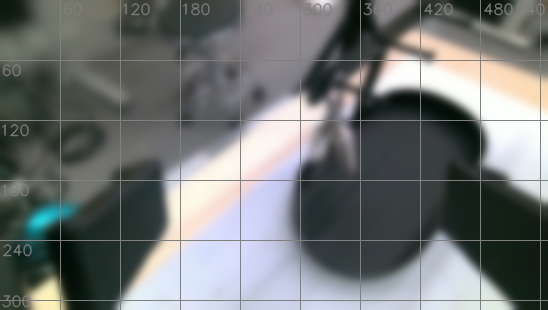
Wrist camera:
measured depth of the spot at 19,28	157.3 cm
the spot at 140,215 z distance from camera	7.9 cm
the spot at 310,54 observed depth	162.2 cm
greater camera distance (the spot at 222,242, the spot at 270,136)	the spot at 270,136
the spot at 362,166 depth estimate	37.1 cm
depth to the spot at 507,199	7.1 cm
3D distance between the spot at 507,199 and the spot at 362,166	30.5 cm
